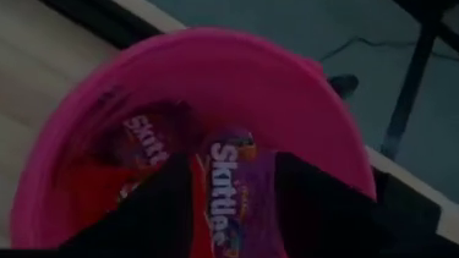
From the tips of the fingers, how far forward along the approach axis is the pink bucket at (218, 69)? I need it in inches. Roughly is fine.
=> 3in
